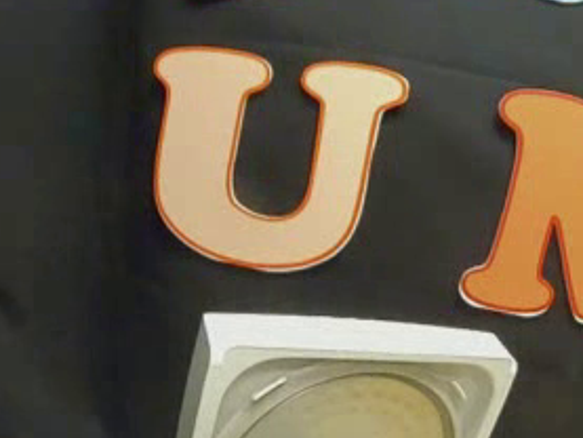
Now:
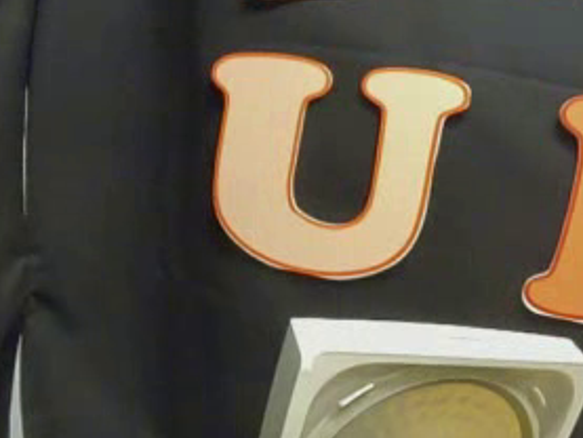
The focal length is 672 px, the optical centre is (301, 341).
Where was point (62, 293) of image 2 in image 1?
[6, 286]
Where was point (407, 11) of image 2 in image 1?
[349, 5]
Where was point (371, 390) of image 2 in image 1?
[284, 384]
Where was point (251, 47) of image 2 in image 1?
[193, 41]
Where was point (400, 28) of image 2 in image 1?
[342, 22]
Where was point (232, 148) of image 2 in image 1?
[172, 141]
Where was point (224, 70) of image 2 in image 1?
[166, 64]
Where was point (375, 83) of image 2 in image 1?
[315, 77]
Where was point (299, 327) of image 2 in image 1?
[211, 322]
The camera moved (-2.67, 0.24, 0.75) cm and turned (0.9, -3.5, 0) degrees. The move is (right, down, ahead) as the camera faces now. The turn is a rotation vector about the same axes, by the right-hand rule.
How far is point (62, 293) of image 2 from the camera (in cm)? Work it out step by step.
Same point in image 1: (6, 286)
Lens distortion: too large to triangulate
Depth by eye ≈ 92.5 cm
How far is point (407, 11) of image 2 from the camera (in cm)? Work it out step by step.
Same point in image 1: (349, 5)
Lens distortion: too large to triangulate
Depth by eye ≈ 73.5 cm
